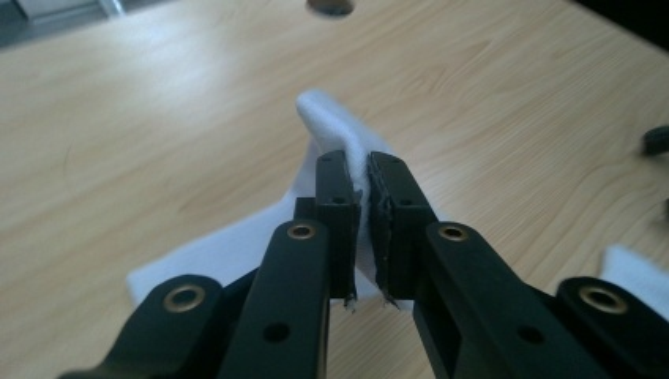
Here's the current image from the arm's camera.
1. Say whether pixel (272,27) is located less than 20 centimeters from the camera that shot this. (yes/no)
No
2. From this vantage point, how far off is the wooden table at pixel (142,119)? No need to be exact. Answer in a sentence.
The wooden table at pixel (142,119) is at a depth of 26 centimeters.
3. distance the wooden table at pixel (142,119) and pixel (272,27)
No need to be exact. Answer in a sentence.
The actual distance between the wooden table at pixel (142,119) and pixel (272,27) is close to 15 centimeters.
4. I'd like to know the distance between pixel (512,204) and pixel (245,247). No need to be exact. Answer in a sentence.
The real-world distance between pixel (512,204) and pixel (245,247) is approximately 19 centimeters.
5. What's the depth of pixel (512,204) in this frame? No need to be exact. Answer in a sentence.
From where the picture was taken, pixel (512,204) is about 24 centimeters away.
6. Given pixel (319,272) and pixel (172,116), return the one closer to the camera. Answer in a sentence.
Between pixel (319,272) and pixel (172,116), the one that comes first in depth is pixel (319,272).
